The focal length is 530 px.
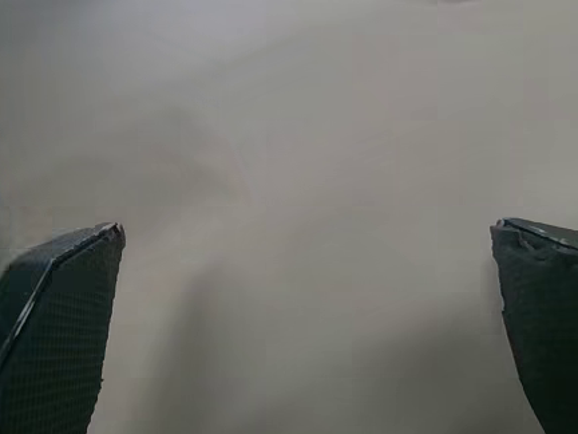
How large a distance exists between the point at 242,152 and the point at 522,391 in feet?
0.319

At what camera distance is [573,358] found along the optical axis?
7.7 centimetres

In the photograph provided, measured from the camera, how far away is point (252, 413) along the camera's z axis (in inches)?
3.98

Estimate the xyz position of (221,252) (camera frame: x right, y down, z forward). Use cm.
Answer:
(-1.7, 0.9, 13.3)

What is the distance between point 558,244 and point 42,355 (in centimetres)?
7.4

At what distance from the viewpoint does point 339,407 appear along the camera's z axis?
9.7 cm

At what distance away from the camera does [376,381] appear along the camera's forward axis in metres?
0.097

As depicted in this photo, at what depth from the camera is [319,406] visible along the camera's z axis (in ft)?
0.323

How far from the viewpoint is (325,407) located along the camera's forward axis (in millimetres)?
98

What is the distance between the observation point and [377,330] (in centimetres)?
10.5

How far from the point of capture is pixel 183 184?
6.00 inches

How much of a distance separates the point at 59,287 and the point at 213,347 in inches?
1.92

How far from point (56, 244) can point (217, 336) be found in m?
0.046

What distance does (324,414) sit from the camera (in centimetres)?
9.7

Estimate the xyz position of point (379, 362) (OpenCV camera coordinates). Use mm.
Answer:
(16, 27, 100)

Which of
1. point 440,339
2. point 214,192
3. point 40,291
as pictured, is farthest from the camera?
point 214,192

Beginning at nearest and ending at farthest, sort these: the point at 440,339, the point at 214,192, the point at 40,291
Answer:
the point at 40,291 < the point at 440,339 < the point at 214,192

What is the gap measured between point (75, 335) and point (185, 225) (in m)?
0.066

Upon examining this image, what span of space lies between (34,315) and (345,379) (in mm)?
58

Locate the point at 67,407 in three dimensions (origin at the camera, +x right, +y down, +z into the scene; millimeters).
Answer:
(-30, 26, 72)

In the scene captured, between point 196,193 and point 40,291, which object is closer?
point 40,291

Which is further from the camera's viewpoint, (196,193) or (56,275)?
(196,193)
